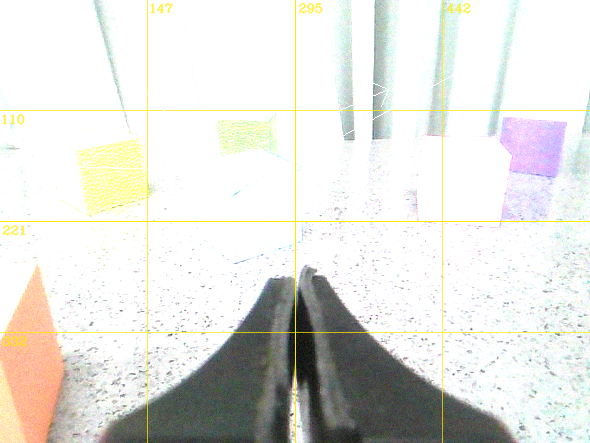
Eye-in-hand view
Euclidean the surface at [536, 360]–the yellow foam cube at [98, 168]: 36 centimetres
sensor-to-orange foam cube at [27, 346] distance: 18 centimetres
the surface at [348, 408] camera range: 6 centimetres
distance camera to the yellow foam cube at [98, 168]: 40 centimetres
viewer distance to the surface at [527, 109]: 51 centimetres
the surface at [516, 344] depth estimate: 24 centimetres
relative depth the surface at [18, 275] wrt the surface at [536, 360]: -4 centimetres
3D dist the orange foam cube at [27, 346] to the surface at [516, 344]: 23 centimetres
